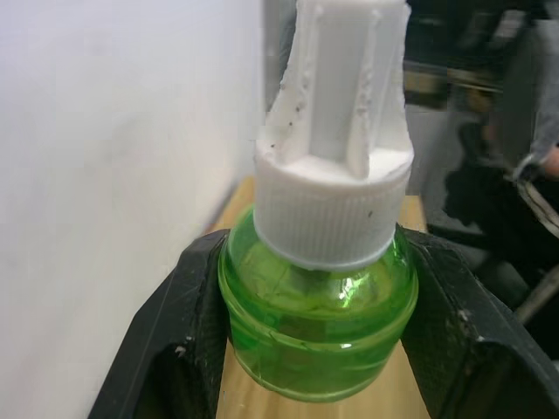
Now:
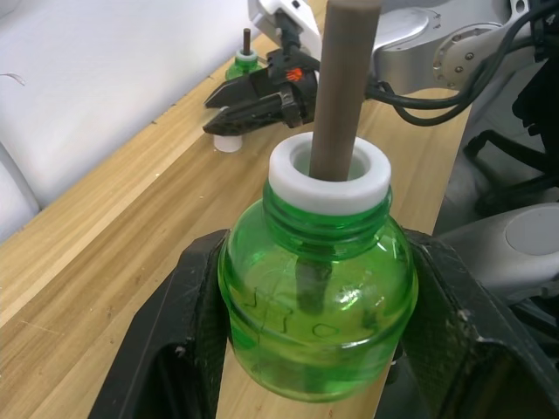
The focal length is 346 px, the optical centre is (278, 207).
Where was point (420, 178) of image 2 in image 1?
hidden
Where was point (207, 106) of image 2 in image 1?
hidden
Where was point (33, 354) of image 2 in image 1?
out of view
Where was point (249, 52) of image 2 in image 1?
hidden
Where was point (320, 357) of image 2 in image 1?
moved
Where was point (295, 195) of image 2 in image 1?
moved
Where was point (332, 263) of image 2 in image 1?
moved
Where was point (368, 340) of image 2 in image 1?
on the gripper
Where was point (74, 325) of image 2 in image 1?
out of view
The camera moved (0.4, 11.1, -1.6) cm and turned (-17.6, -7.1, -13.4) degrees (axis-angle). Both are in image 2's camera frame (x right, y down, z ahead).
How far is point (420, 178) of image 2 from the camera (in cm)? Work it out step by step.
Match in image 1: hidden, so can't triangulate
Depth by eye ≈ 34.3 cm
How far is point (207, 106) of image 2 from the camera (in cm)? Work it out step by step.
Match in image 1: hidden, so can't triangulate
Depth by eye ≈ 34.4 cm
